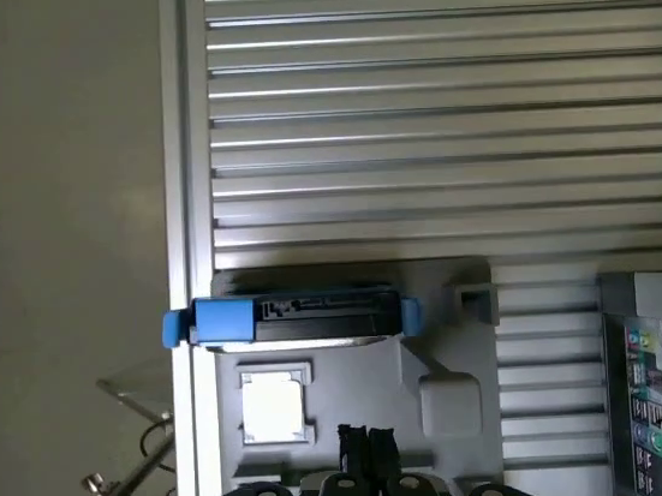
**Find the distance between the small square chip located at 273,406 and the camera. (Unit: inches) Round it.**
Roughly 13 in.

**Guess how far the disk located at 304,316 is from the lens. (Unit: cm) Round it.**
It's about 22 cm away.

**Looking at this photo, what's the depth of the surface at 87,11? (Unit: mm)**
The surface at 87,11 sits about 1264 mm away.

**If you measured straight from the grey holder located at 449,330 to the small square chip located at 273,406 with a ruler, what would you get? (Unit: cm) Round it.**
It comes to 15 cm.

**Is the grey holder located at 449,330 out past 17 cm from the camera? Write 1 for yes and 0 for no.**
1

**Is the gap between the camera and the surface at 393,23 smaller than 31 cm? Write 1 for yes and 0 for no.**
0

